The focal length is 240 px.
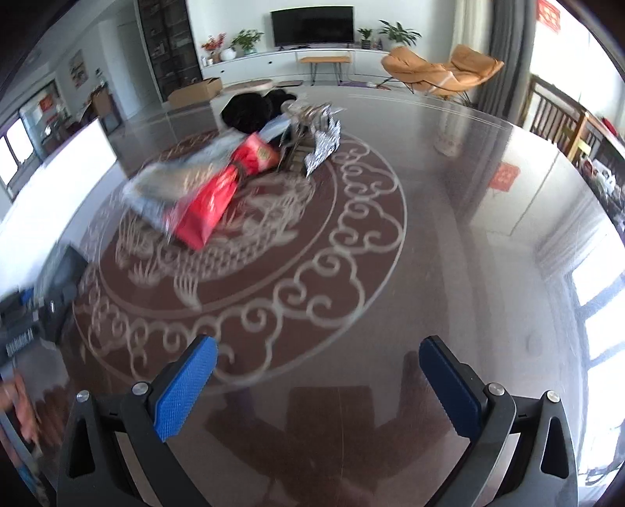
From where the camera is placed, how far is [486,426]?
0.149 feet

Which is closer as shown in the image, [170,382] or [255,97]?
[170,382]

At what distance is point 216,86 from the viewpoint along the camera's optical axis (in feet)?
6.987

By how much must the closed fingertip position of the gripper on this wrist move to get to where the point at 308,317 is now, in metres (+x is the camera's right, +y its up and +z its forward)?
(-0.007, 0.009, 0.000)

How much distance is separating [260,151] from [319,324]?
0.514ft

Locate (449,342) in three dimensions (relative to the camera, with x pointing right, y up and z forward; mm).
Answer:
(73, -42, 115)

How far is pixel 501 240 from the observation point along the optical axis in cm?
15.2

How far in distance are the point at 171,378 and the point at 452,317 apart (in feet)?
0.468

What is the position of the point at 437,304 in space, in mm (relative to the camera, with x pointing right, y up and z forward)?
(70, -22, 128)

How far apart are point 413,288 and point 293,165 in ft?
0.473

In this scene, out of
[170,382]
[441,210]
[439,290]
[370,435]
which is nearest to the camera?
[170,382]

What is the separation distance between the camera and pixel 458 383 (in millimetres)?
70

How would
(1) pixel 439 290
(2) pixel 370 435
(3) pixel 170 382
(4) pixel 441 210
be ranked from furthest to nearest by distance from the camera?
(4) pixel 441 210, (1) pixel 439 290, (2) pixel 370 435, (3) pixel 170 382

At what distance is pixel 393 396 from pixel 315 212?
0.130 meters

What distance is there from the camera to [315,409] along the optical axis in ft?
0.334

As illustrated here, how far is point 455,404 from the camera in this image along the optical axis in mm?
69

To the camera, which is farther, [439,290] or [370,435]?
[439,290]

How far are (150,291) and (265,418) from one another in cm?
11.7

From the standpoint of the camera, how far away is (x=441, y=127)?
0.263 m

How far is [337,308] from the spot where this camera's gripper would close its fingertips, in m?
0.017

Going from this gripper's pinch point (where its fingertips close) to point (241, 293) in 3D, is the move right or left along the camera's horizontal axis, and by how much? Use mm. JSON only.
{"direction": "left", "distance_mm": 47}

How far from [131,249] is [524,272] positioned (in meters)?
0.325

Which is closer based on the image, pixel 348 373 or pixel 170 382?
pixel 170 382

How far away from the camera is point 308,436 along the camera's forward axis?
9.4cm

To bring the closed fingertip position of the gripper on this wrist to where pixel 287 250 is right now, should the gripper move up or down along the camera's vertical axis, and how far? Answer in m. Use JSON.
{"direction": "up", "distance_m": 0.046}

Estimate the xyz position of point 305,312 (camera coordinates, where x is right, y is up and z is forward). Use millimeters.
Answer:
(-7, -25, 130)

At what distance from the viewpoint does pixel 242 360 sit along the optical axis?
117 millimetres
